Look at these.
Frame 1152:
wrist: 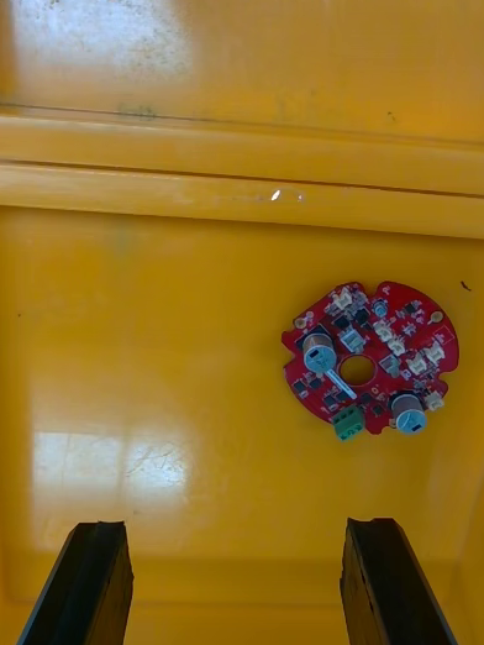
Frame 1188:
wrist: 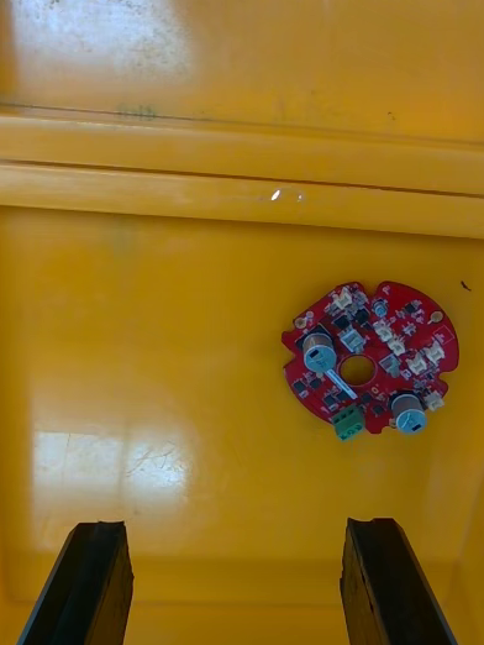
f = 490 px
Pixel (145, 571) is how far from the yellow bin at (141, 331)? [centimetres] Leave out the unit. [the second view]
17
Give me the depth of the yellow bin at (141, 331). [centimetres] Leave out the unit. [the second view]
26
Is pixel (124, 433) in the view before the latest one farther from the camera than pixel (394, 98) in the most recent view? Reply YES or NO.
YES
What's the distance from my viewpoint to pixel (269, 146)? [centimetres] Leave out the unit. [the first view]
17
